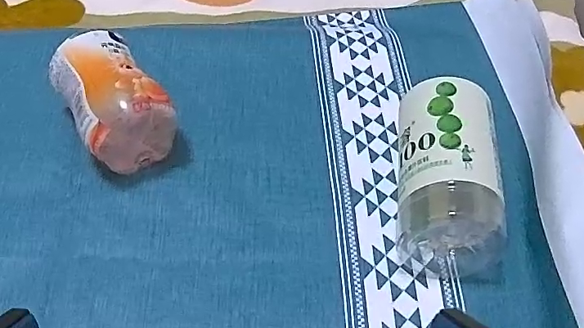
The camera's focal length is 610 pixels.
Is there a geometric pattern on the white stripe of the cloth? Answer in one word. Yes
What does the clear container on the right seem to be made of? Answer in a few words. Clear plastic
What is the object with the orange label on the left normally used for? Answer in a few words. Holding a drink
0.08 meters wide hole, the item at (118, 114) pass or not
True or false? True
